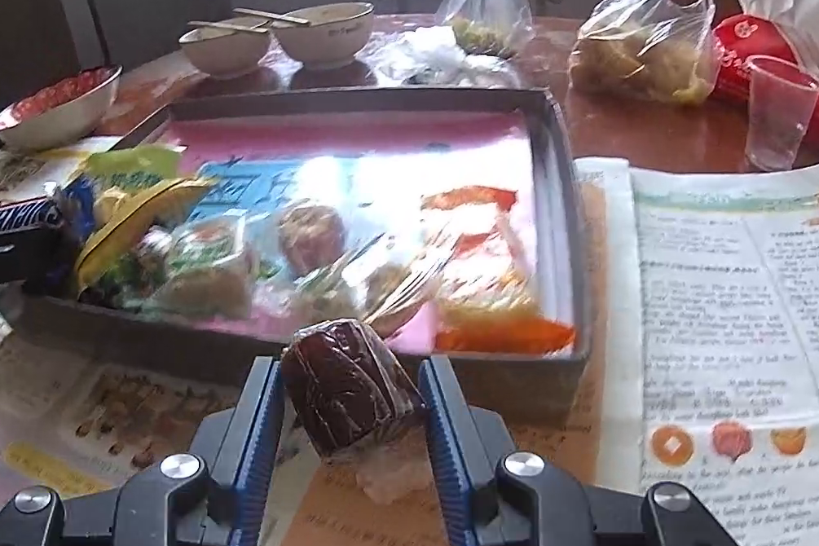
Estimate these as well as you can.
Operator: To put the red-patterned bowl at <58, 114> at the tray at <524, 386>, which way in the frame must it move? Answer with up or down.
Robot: down
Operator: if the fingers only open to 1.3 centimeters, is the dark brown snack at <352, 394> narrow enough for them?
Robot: no
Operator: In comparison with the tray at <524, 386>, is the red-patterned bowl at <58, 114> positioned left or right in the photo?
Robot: left
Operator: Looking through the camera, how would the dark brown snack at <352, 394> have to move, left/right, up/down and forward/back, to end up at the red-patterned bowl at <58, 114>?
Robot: left 30.3 centimeters, up 16.3 centimeters, forward 33.4 centimeters
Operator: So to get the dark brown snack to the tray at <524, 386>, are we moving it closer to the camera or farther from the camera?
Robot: farther
